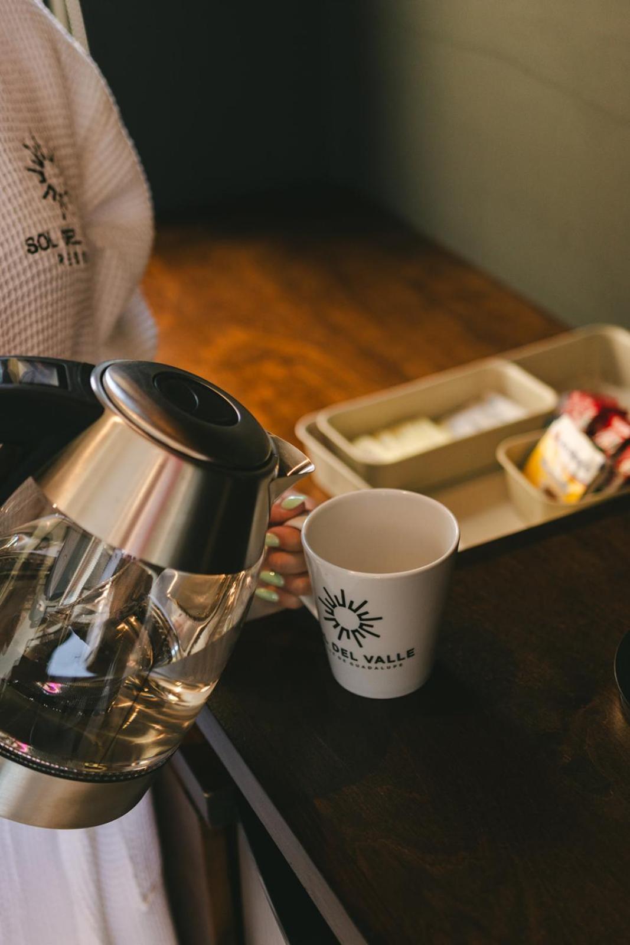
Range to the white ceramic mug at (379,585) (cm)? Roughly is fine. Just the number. 78
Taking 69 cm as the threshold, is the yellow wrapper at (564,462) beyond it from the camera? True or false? true
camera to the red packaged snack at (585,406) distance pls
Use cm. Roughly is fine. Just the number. 122
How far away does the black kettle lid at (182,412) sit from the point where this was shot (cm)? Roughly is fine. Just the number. 70
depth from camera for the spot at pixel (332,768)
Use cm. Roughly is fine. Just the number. 79
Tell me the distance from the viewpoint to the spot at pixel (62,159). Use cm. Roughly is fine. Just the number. 104
